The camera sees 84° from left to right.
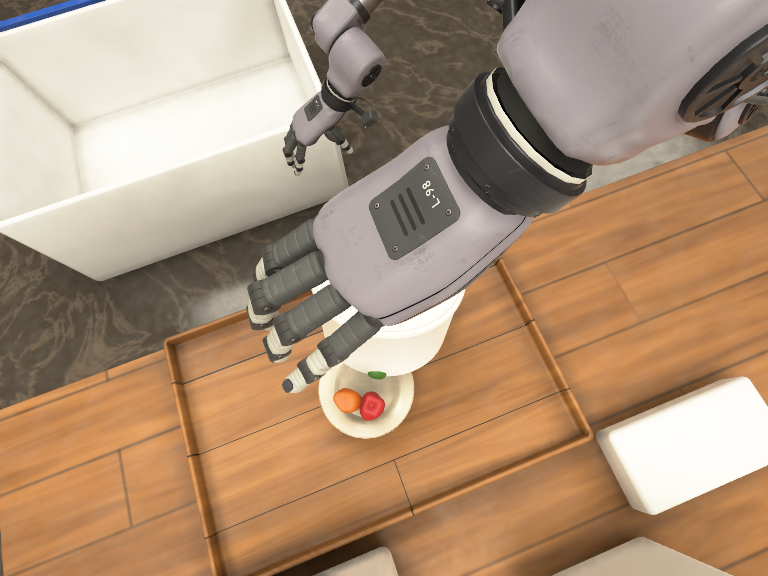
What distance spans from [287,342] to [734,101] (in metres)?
0.216

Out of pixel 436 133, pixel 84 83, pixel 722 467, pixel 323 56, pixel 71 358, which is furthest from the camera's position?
pixel 323 56

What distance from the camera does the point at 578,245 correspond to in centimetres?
79.0

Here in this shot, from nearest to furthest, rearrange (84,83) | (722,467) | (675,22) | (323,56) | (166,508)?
(675,22)
(722,467)
(166,508)
(84,83)
(323,56)

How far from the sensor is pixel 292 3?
2.189 metres

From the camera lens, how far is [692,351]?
0.720 metres

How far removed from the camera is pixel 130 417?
72.4 centimetres

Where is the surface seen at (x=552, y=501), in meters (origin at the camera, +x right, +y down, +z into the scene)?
(0.259, 0.328, 0.657)

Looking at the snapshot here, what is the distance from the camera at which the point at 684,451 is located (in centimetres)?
61.7

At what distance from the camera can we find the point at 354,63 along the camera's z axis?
2.261 ft

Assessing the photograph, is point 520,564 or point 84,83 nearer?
point 520,564

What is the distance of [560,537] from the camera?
64.1 cm

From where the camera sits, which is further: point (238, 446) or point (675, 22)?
point (238, 446)

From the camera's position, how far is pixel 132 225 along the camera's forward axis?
1.494m

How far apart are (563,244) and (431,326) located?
0.383m

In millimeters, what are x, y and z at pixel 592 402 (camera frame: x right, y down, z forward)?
(341, 187, 701)

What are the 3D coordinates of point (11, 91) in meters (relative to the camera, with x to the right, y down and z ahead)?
(-1.399, -0.738, 1.608)

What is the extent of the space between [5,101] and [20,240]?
1.953 feet

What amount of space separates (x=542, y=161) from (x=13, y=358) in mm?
2128

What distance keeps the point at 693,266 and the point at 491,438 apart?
18.97 inches

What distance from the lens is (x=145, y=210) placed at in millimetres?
1449

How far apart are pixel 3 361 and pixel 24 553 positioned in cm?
134.1

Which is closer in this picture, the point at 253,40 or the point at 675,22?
the point at 675,22
